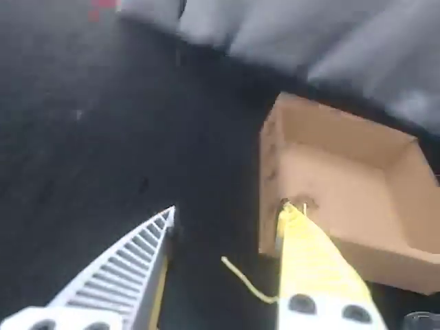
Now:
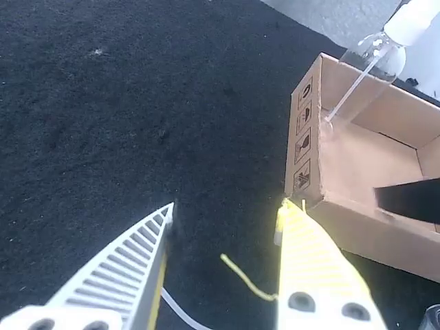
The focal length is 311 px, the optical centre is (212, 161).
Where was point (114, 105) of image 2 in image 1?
[98, 155]
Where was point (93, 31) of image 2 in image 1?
[77, 90]
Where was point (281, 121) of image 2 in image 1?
[252, 156]
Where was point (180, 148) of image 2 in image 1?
[160, 188]
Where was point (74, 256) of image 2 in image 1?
hidden
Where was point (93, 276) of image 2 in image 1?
on the gripper
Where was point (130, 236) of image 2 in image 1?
on the gripper
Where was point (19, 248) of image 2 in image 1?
[16, 292]
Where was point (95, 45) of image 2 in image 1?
[80, 102]
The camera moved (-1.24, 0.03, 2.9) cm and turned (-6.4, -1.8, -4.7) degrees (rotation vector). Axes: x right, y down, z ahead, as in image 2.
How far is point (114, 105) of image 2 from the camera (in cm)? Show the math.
In image 1: (98, 155)
Lens distortion: small
Without the rotation = (98, 155) rotated by (6.4, 1.8, 4.7) degrees = (110, 111)
Parallax in y = 111 - 105 = 6 px, too small to triangulate
Depth ≈ 26.0 cm
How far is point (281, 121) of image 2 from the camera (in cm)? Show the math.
In image 1: (252, 156)
Lens distortion: small
Without the rotation = (252, 156) rotated by (6.4, 1.8, 4.7) degrees = (264, 125)
Parallax in x = 264 - 281 = -17 px
Pixels from centre = 264 - 212 = 52 px
Depth = (focal length * move right - pixels from centre * move ahead) / parallax = (311 * (-1.24) - 52 * 2.9) / (-17) = (-385.64 - 150.8) / (-17) = -536.44 / (-17) = 31.6 cm
